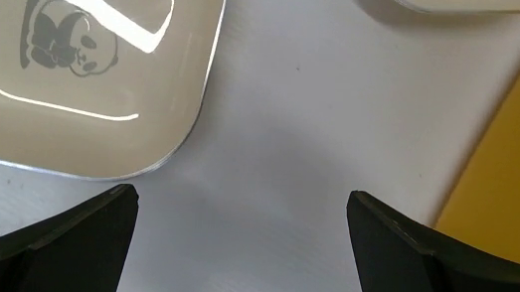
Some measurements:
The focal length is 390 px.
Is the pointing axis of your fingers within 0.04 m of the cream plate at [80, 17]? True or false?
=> false
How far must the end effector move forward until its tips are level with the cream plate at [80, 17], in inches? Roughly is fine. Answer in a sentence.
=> The fingertips would draw even with the cream plate at [80, 17] after a forward move of 4 in.
